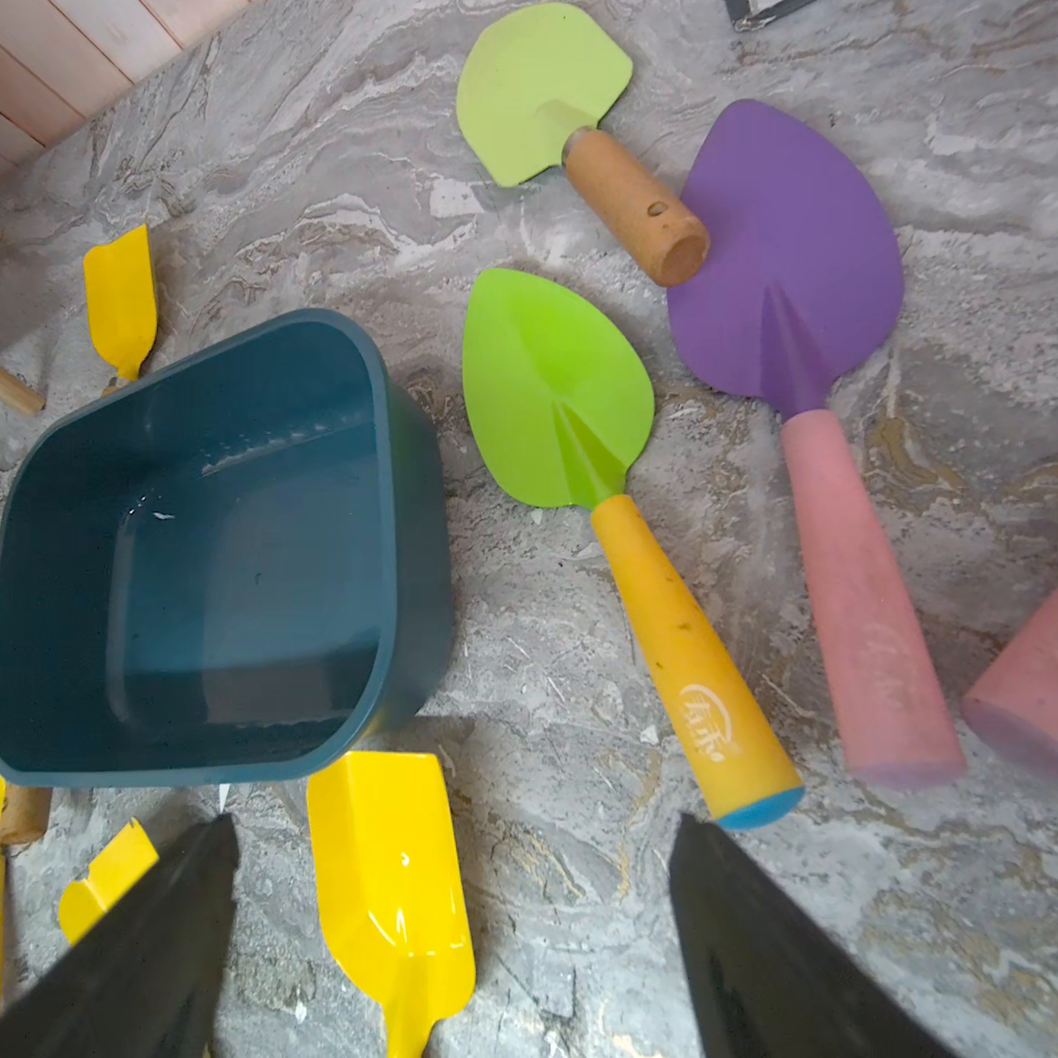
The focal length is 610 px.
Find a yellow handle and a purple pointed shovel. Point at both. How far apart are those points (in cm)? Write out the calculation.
Yellow handle: pixel (741, 767), depth ≈ 16.6 cm
Purple pointed shovel: pixel (790, 304), depth ≈ 21.4 cm
Offset across the image ≈ 14.0 cm
Depth offset = 21.4 - 16.6 = 4.8 cm
Total distance = sqrt(offset across the image^2 + depth offset^2) = sqrt(14.0^2 + 4.8^2) = 14.8 cm
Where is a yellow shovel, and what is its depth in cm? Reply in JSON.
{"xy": [393, 916], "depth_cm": 23.8}
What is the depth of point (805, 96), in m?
0.235
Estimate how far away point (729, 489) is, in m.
0.219
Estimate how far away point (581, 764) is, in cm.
22.2
